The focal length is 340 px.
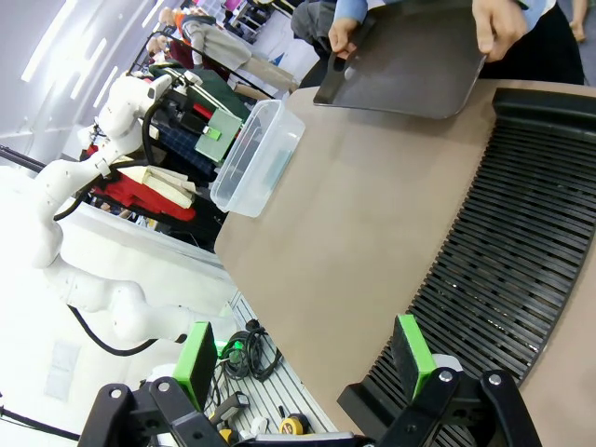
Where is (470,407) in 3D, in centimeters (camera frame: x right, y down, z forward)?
(5.4, 5.6, 8.6)

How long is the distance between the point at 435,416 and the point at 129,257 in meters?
2.045

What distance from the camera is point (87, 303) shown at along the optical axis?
785 mm

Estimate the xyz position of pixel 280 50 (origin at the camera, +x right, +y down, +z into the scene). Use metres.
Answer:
(-0.222, -2.224, 3.781)

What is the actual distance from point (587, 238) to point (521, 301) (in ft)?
0.330

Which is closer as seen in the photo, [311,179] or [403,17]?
[403,17]

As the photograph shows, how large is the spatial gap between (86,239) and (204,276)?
769mm

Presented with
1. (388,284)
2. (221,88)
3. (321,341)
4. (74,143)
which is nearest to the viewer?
(388,284)

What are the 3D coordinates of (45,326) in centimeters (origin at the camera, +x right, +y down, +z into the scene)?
(-146.7, 55.7, 150.4)

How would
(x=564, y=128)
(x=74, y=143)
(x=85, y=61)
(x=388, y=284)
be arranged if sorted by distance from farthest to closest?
(x=74, y=143)
(x=85, y=61)
(x=388, y=284)
(x=564, y=128)

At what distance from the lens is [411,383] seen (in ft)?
0.350

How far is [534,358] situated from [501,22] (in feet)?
1.359

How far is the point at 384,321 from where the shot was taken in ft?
1.518

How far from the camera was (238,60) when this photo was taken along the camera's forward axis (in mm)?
2550

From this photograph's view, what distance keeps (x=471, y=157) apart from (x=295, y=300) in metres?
0.411

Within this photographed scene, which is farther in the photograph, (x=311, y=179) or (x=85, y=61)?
(x=85, y=61)

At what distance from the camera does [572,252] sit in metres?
0.266

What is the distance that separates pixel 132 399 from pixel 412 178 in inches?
20.07

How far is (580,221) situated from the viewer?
0.267 metres

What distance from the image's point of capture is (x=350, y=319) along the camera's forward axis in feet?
1.693

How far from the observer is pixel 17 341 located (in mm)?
1425

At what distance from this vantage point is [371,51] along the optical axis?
64.8 centimetres

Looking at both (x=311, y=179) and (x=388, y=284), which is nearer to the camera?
(x=388, y=284)
